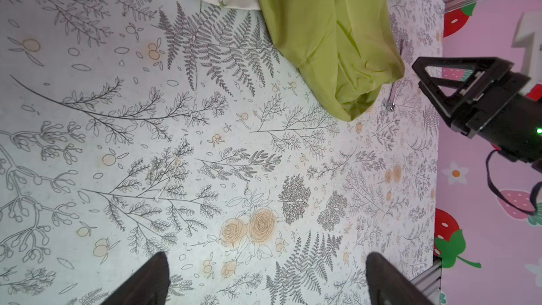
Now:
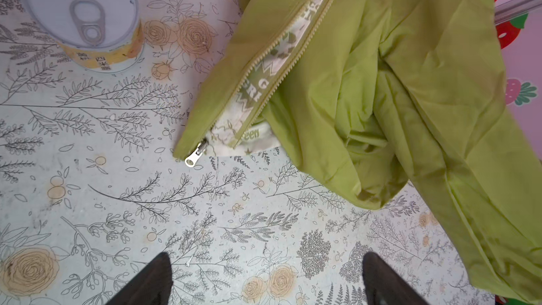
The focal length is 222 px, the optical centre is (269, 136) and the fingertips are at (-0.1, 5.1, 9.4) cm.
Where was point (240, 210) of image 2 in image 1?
[221, 142]
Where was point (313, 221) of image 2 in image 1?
[295, 165]
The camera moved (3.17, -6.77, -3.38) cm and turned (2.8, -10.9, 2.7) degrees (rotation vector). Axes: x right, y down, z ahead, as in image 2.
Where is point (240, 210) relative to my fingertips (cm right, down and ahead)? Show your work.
Match in image 1: (221, 142)
Lens distortion: small, but non-square pixels can throw off triangulation
Depth ≈ 28.4 cm
Right of the camera ≈ -3.6 cm
Down from the camera ≈ 8.7 cm
Offset = (right, down, depth) − fingertips = (-3.6, 8.7, 28.4) − (-0.1, 5.1, 9.4) = (-3.5, 3.6, 19.0) cm
Between the fingers? no
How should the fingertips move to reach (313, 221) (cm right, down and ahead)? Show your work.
Match in image 1: (295, 165)
Lens distortion: small, but non-square pixels can throw off triangulation
Depth ≈ 33.0 cm
Right of the camera ≈ 6.6 cm
Down from the camera ≈ 11.7 cm
Offset = (right, down, depth) − fingertips = (6.6, 11.7, 33.0) − (-0.1, 5.1, 9.4) = (6.7, 6.6, 23.6) cm
Between the fingers? no
